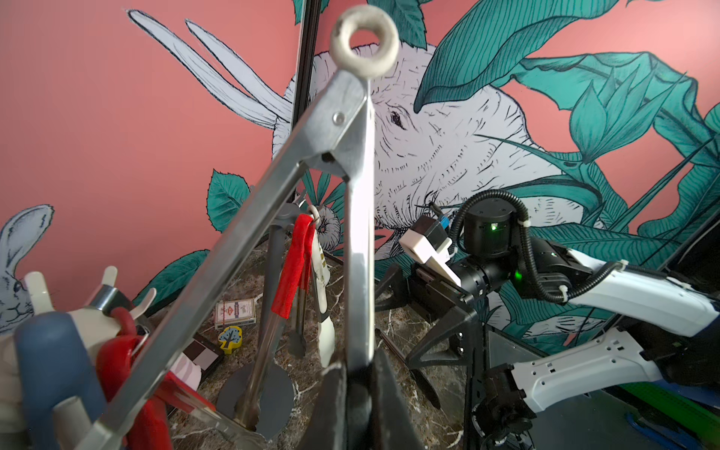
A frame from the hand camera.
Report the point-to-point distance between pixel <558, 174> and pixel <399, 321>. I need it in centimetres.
53.6
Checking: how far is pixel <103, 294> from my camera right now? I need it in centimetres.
16.2
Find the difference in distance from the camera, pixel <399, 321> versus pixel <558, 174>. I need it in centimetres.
14.1
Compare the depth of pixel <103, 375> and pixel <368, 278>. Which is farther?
pixel <103, 375>
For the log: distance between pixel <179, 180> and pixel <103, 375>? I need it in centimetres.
53.8
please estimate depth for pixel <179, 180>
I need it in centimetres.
57.7
